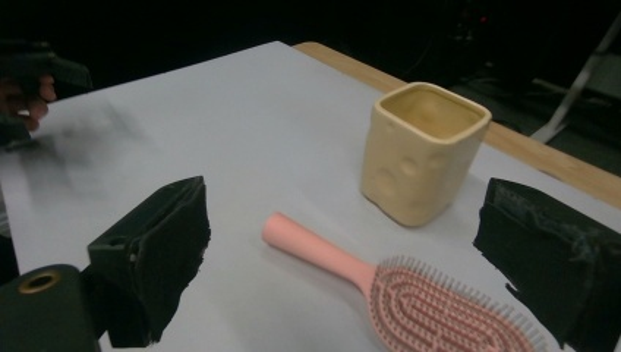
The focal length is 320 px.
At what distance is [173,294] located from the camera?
7.1 centimetres

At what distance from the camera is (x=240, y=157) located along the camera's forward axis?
39.9cm

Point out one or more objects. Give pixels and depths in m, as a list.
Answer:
- hairbrush [396,286]: 0.254 m
- cup [424,151]: 0.256 m

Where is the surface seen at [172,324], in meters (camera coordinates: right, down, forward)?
(-0.108, 0.117, 0.248)

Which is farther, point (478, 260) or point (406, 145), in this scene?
point (478, 260)

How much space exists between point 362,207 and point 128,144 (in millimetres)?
311

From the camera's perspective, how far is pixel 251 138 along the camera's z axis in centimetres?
42.8

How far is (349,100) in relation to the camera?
0.508 m

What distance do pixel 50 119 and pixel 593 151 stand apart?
199.2 centimetres

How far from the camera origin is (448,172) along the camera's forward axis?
0.271 metres

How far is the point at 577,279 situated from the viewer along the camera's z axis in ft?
0.203

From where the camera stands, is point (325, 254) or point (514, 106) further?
point (514, 106)

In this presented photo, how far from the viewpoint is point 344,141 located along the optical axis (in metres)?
0.427

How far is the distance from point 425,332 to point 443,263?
80 mm

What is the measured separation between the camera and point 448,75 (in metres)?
1.836

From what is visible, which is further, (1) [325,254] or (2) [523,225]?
(1) [325,254]

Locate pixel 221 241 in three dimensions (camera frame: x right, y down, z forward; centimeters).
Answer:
(-8.5, 6.3, 30.6)

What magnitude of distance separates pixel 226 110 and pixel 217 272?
0.271 m
